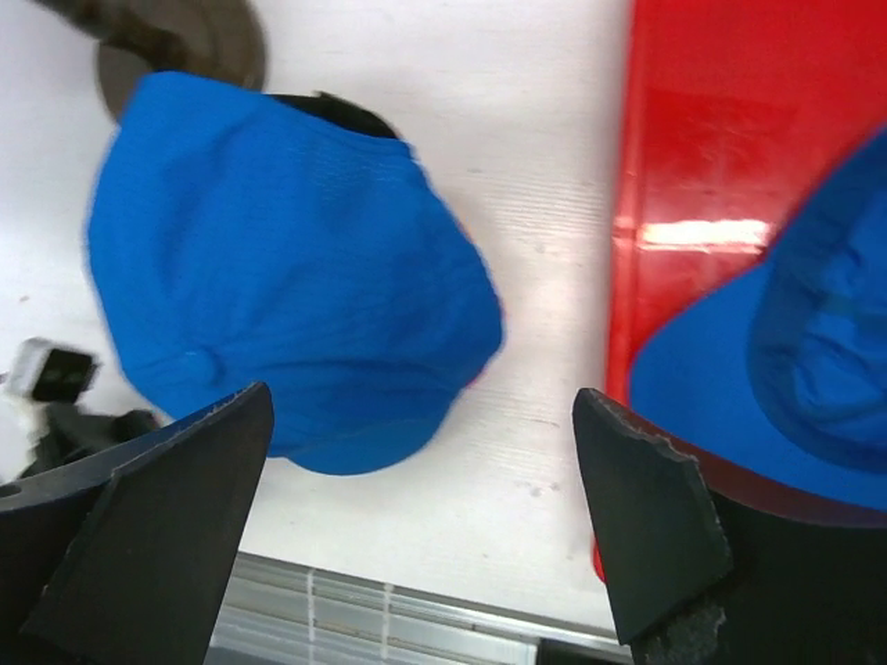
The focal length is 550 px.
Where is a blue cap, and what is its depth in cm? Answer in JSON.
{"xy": [275, 245], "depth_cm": 19.9}
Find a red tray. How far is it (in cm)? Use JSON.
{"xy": [753, 93], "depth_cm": 36.2}
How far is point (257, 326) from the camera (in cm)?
20.4
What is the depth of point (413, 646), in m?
0.461
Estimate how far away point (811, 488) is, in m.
0.325
